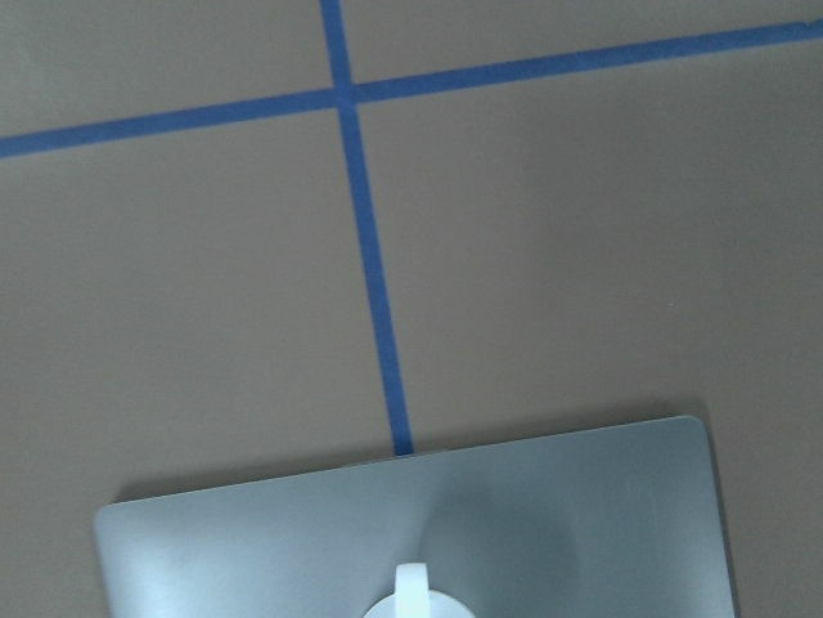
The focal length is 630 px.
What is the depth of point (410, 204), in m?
0.336
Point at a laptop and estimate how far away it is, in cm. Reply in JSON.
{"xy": [259, 555], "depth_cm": 33.3}
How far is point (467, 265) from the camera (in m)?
0.336
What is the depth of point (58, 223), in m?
0.341
